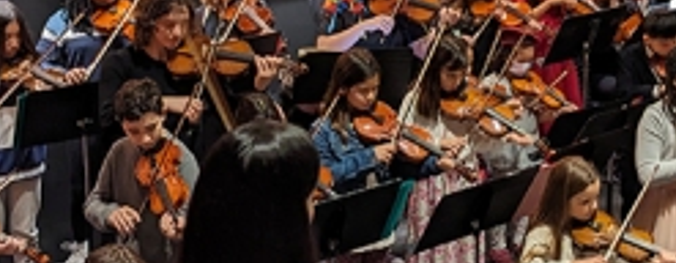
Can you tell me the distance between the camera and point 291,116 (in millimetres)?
6304

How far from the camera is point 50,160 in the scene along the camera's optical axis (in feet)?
22.0

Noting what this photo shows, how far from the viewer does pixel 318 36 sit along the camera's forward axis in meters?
7.11

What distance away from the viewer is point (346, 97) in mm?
5561

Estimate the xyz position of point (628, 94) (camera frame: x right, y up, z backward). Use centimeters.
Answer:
(137, 17, -721)

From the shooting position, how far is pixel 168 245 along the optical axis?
5065mm

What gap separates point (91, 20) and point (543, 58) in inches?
85.3

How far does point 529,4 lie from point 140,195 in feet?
10.1

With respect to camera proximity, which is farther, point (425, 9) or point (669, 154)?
point (425, 9)

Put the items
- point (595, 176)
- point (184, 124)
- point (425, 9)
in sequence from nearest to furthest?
point (595, 176) < point (184, 124) < point (425, 9)

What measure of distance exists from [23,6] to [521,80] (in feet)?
7.13

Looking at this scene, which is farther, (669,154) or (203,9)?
(203,9)

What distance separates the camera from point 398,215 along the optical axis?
189 inches

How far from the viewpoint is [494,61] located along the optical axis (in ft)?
23.4

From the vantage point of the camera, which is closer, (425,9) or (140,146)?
(140,146)

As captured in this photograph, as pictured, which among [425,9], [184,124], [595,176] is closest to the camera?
[595,176]

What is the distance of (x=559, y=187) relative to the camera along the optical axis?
15.9ft

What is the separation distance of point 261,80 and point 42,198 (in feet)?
4.14

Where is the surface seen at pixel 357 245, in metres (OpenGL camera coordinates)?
(0.06, -0.35, -4.73)

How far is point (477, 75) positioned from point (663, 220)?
5.87 feet

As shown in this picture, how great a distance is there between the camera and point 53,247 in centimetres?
679

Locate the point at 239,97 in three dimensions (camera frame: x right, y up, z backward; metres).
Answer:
(-0.38, 0.13, -5.94)

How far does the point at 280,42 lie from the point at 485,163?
3.19 feet
